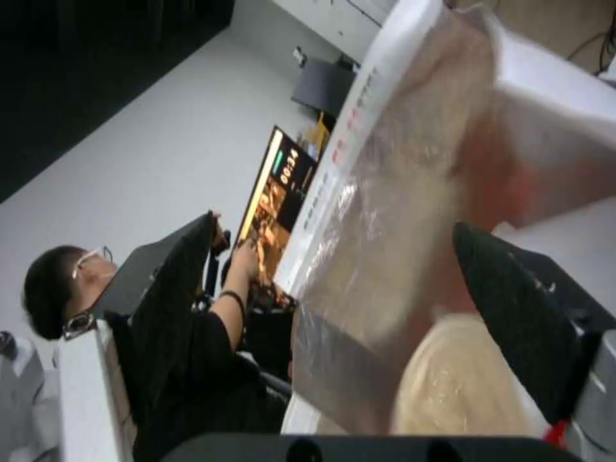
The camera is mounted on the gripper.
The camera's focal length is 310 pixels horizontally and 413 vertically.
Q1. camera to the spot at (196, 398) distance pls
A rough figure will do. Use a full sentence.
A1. Measured from the camera, the spot at (196, 398) is 0.7 m away.

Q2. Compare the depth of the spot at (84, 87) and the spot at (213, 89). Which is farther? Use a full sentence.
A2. When the spot at (84, 87) and the spot at (213, 89) are compared by camera distance, the farther is the spot at (213, 89).

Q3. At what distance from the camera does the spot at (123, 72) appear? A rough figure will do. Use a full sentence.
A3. The camera sees the spot at (123, 72) at a depth of 3.7 m.

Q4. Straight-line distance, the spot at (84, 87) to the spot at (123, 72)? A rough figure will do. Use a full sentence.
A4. The 3D distance between the spot at (84, 87) and the spot at (123, 72) comes to 0.5 m.

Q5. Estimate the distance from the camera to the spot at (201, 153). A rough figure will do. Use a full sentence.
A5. The spot at (201, 153) has a depth from the camera of 3.6 m.

